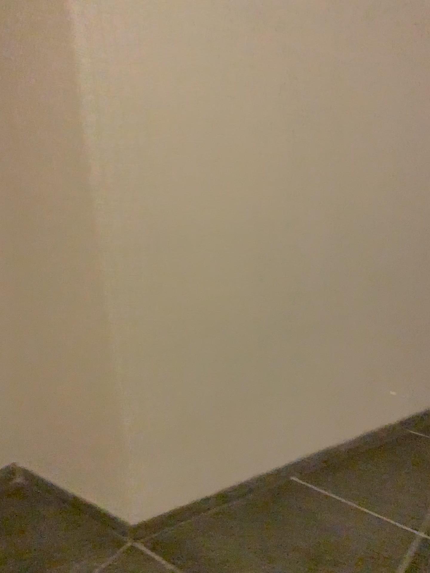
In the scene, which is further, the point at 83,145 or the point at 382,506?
the point at 382,506

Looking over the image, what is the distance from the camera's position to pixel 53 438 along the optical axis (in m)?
1.72

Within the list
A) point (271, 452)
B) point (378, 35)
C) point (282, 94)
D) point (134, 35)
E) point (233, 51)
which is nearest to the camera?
point (134, 35)

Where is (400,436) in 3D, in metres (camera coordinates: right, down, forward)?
(0.80, 0.67, 2.04)

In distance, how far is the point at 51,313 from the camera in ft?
5.11

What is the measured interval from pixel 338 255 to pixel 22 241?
110 cm

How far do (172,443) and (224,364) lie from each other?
31cm

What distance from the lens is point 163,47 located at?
1.30m

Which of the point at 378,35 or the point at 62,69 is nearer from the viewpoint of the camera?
the point at 62,69

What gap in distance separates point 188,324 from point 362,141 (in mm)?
897

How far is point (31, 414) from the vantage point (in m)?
1.74

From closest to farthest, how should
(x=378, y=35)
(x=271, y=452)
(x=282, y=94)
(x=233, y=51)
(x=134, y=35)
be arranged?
(x=134, y=35) → (x=233, y=51) → (x=282, y=94) → (x=378, y=35) → (x=271, y=452)

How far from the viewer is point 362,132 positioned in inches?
66.2

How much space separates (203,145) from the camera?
1.41 meters

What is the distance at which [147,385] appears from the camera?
1.51 m

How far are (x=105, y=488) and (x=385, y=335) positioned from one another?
121 centimetres

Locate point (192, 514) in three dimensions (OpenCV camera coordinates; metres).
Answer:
(-0.08, 0.82, 1.67)

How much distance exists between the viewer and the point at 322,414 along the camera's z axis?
6.25ft

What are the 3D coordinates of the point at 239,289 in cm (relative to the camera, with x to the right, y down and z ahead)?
(8, 3, 158)

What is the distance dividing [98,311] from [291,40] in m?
1.02

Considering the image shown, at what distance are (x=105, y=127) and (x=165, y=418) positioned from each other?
92 cm

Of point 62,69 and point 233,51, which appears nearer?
point 62,69

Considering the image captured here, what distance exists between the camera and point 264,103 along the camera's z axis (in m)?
1.48
